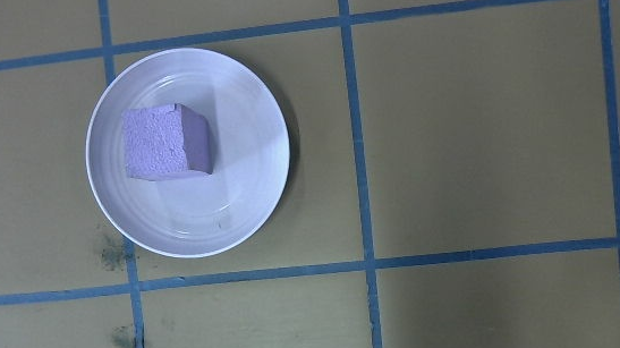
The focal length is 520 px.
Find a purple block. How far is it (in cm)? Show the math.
Position in the image: (164, 136)
Opposite edges: (124, 145), (207, 138)
Span in pixels = √((207 - 124)² + (145 - 138)²) = 83 px
Real span ≈ 7.6 cm
Distance from the camera = focal length · real span / span in pixels = 520 · 7.6 / 83 = 47.6 cm
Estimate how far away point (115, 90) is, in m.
0.50
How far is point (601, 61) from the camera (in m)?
0.49
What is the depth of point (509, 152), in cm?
50.2
